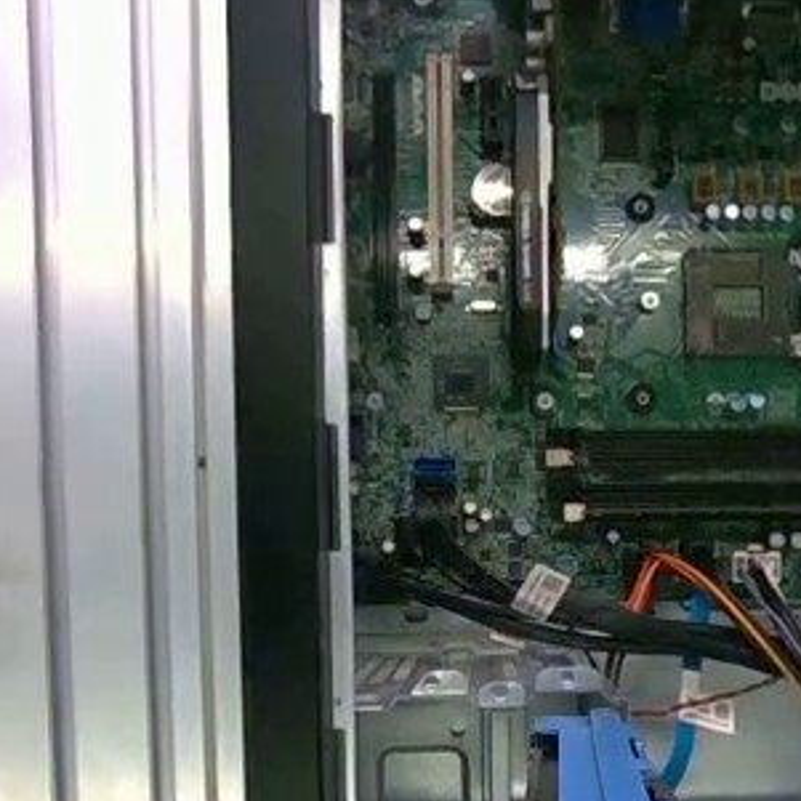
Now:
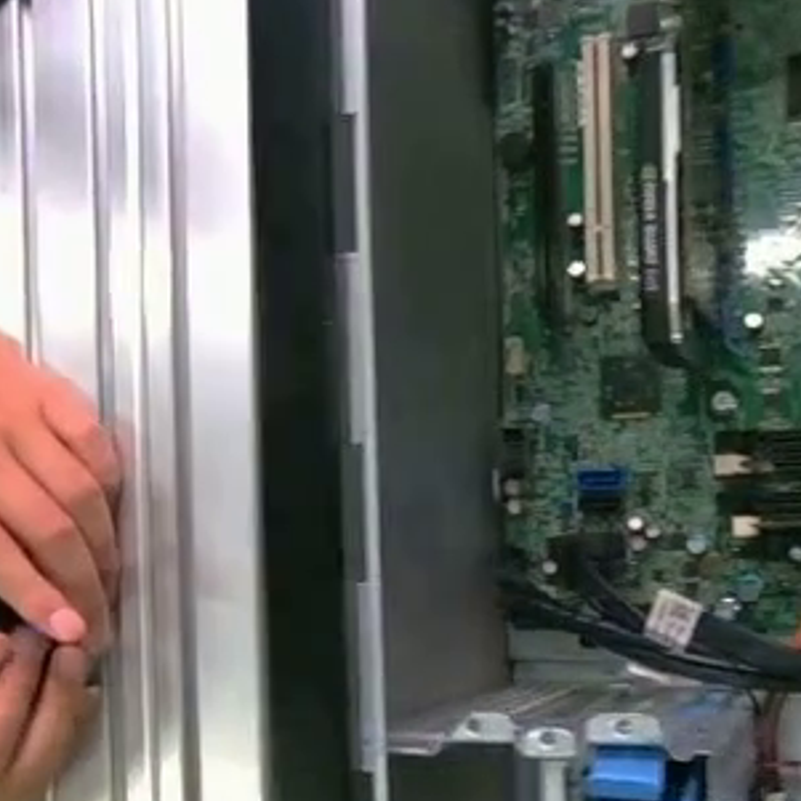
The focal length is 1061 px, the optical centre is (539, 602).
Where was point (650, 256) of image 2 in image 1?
[526, 271]
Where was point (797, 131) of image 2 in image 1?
[608, 171]
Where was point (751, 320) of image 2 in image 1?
[575, 332]
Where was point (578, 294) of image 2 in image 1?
[413, 292]
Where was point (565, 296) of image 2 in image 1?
[399, 293]
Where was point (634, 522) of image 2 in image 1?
[469, 506]
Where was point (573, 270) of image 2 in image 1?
[412, 270]
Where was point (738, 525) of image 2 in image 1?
[568, 511]
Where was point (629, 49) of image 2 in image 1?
[467, 73]
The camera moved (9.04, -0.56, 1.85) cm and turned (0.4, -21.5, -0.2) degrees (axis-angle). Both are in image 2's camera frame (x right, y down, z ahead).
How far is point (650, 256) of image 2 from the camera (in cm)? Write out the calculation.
Same point in image 1: (526, 271)
Lens distortion: small
Without the rotation = (526, 271) rotated by (-0.4, 21.5, 0.2) degrees = (943, 257)
Disparity in x = 943 − 650 = 293 px
Pixels from centre = 943 − 539 = 404 px
Depth = (focal length × move right − pixels from centre × move ahead) / disparity = (1061 × 9.04 − 404 × 1.85) / 293 = (9591.44 − 747.4) / 293 = 8844.04 / 293 = 30.2 cm
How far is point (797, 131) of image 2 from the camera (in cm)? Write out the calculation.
Same point in image 1: (608, 171)
Lens distortion: small
Without the rotation = (608, 171) rotated by (-0.4, 21.5, 0.2) degrees = (1040, 137)
Disparity in x = 1040 − 797 = 243 px
Pixels from centre = 1040 − 539 = 501 px
Depth = (focal length × move right − pixels from centre × move ahead) / disparity = (1061 × 9.04 − 501 × 1.85) / 243 = (9591.44 − 926.85) / 243 = 8664.59 / 243 = 35.7 cm
